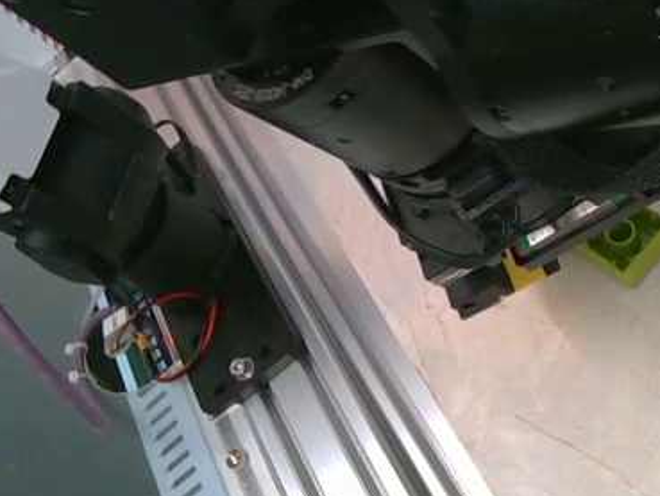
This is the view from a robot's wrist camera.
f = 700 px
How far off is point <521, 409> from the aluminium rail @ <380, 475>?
approx. 7.8 cm

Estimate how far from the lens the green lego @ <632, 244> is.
approx. 29.8 cm

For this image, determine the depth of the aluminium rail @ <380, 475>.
approx. 33.9 cm

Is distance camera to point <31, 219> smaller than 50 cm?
yes

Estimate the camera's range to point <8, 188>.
approx. 31.9 cm

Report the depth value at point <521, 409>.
approx. 31.5 cm

